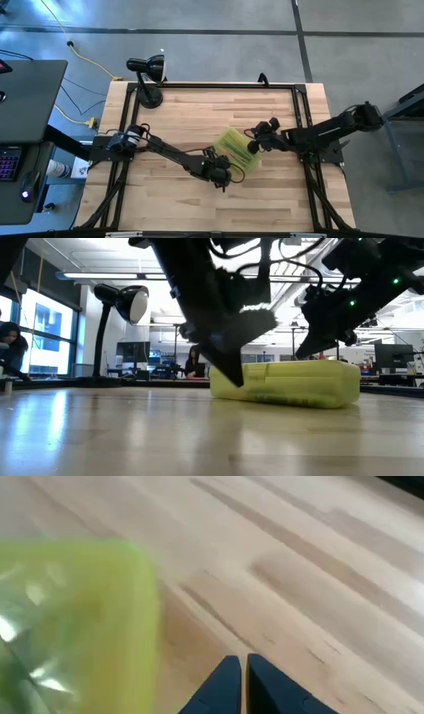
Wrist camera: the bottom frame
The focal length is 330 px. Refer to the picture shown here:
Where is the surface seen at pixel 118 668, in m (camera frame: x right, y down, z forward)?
(-0.052, 0.041, 0.180)

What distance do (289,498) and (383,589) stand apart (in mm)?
119

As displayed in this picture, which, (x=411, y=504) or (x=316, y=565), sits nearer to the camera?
(x=316, y=565)

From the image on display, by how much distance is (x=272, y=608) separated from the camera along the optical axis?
22.8 cm

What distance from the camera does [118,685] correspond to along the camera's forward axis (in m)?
0.17

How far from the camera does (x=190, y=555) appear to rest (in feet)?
0.85

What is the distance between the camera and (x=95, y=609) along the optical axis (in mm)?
201

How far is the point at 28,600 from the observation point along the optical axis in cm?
20.0

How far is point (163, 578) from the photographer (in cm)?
24.3

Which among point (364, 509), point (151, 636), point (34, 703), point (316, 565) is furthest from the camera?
point (364, 509)

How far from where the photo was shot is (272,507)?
29.7cm

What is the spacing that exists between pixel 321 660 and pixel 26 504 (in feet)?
0.92

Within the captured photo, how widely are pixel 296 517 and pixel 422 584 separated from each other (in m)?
0.11

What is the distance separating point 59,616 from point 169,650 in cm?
7.0

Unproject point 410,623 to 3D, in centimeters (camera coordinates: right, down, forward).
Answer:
(13.6, 2.0, 22.3)

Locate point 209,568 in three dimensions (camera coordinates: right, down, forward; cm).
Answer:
(-0.2, -1.9, 24.9)

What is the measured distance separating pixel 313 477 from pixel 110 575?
22.4 centimetres

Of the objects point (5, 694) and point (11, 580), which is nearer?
point (5, 694)

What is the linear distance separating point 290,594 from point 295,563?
0.03 meters

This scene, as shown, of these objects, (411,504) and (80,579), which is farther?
(411,504)

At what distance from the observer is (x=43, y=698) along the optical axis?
0.17m

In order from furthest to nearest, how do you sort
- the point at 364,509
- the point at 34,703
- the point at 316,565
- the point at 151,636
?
1. the point at 364,509
2. the point at 316,565
3. the point at 151,636
4. the point at 34,703

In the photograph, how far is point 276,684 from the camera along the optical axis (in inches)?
3.13
